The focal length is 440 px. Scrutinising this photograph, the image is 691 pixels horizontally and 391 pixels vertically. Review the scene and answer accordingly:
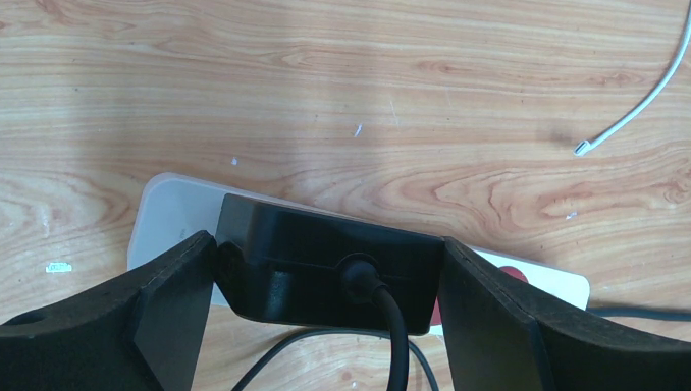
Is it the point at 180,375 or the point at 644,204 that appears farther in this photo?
the point at 644,204

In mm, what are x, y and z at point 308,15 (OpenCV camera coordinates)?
(-18, -84, 204)

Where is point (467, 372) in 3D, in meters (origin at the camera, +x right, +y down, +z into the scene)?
(0.031, 0.045, 0.114)

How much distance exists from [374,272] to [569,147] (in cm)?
22.2

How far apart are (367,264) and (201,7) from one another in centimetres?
13.7

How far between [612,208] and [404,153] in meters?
0.17

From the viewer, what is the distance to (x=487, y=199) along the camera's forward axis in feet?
0.86

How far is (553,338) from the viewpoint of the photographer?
72 mm

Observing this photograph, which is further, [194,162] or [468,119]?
[468,119]

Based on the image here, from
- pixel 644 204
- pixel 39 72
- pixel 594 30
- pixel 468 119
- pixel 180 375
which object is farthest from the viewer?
pixel 644 204

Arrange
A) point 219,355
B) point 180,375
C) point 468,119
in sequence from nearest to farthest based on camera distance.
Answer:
point 180,375 → point 219,355 → point 468,119

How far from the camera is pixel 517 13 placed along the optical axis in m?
0.26

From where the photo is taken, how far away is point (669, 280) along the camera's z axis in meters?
0.34

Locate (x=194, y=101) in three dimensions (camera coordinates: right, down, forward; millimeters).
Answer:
(-66, -41, 187)

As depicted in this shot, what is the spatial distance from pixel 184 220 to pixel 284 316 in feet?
0.28

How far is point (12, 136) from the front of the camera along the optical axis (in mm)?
161

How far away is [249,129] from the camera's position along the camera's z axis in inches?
7.81

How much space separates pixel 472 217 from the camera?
0.26 m

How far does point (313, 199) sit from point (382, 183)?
39 mm

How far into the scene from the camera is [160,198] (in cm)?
17.6

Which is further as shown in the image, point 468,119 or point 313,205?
point 468,119

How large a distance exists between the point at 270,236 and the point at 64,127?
0.379 feet

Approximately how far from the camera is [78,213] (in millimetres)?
173
